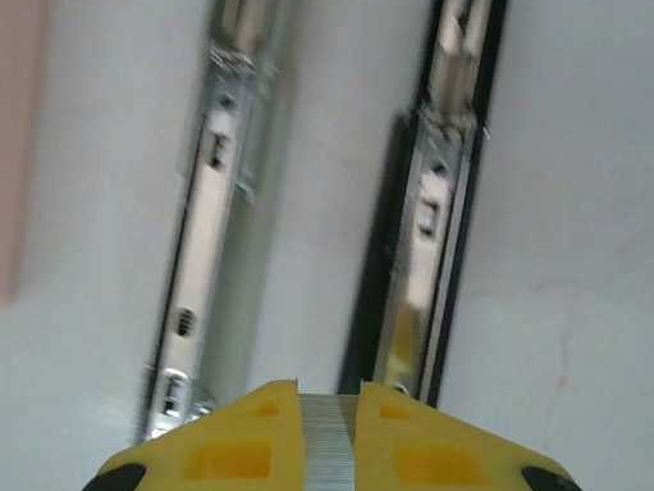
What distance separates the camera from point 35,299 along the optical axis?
0.635 feet

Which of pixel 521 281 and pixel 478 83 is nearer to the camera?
pixel 478 83

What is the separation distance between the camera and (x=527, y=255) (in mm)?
174

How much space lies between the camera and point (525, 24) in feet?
0.564

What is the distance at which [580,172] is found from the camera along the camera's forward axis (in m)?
0.172

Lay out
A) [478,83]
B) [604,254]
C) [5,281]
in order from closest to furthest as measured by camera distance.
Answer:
1. [478,83]
2. [604,254]
3. [5,281]

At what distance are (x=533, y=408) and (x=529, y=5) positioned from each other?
0.140m

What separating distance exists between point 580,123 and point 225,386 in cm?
15.4

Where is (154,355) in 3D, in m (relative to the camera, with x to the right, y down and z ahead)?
(-0.054, 0.034, 0.158)

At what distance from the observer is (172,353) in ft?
0.518

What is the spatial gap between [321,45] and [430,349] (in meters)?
0.112

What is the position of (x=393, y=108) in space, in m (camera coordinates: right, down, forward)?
(0.024, -0.049, 0.177)

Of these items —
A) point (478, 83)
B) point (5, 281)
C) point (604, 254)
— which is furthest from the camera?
point (5, 281)

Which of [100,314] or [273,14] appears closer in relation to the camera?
[273,14]

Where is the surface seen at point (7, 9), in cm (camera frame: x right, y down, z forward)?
(-12.4, -9.1, 18.9)

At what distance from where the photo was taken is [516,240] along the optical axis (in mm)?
175

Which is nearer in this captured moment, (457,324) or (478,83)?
(478,83)

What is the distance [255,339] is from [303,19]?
4.62 inches

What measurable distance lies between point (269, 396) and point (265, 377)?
4.08 inches

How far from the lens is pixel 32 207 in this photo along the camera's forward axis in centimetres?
19.3

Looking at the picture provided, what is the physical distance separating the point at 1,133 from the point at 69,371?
9.5 cm

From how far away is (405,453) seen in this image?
2.78 inches

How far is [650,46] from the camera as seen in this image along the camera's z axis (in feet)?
0.551
